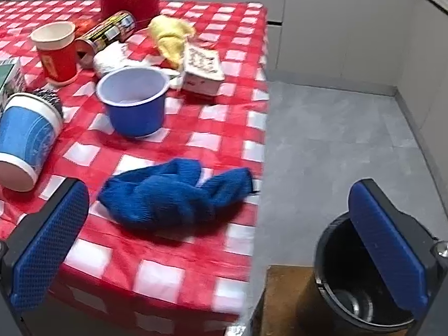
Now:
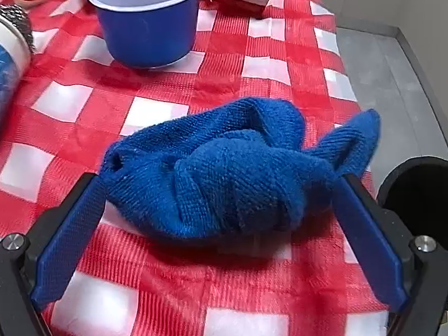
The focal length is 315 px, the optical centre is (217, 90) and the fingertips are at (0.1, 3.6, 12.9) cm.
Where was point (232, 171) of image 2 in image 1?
[156, 191]
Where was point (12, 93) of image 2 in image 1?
[51, 147]
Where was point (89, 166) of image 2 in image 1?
[94, 189]
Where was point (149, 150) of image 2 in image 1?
[124, 180]
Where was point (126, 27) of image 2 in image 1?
[119, 114]
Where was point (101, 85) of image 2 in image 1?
[105, 146]
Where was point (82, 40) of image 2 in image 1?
[94, 116]
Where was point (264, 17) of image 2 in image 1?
[215, 103]
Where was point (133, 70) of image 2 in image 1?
[124, 138]
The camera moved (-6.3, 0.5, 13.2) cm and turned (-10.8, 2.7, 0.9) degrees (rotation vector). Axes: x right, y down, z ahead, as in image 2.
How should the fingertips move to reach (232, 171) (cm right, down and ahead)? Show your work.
Match in image 1: (156, 191)
Lens distortion: small
Without the rotation = (156, 191) rotated by (10.8, -2.7, -0.9) degrees = (144, 130)
Disparity in x = 144 - 232 = -88 px
Pixels from centre = 144 - 217 = -73 px
Depth = (focal length × move right - pixels from centre × move ahead) / disparity = (315 × (-6.3) - (-73) × 13.2) / (-88) = (-1984.5 - (-963.6)) / (-88) = -1020.9 / (-88) = 11.6 cm
Right of the camera = (x - centre x) × depth / focal length = (232 - 217) × 11.6 / 315 = 0.6 cm
Down from the camera = (y - centre y) × depth / focal length = (171 - 90) × 11.6 / 315 = 3.0 cm
Offset = (right, down, depth) - fingertips = (0.6, 3.0, 11.6) - (0.1, 3.6, 12.9) = (0.5, -0.6, -1.3) cm
If I closed now, would that point be between the fingertips? yes
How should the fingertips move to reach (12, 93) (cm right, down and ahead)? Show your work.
Match in image 1: (51, 147)
Lens distortion: too large to triangulate
Depth by eye ≈ 16.5 cm
Right of the camera ≈ -12.7 cm
Down from the camera ≈ 0.2 cm
Offset = (right, down, depth) - fingertips = (-12.7, 0.2, 16.5) - (0.1, 3.6, 12.9) = (-12.8, -3.4, 3.6) cm
If I closed now, would that point be between the fingertips? no
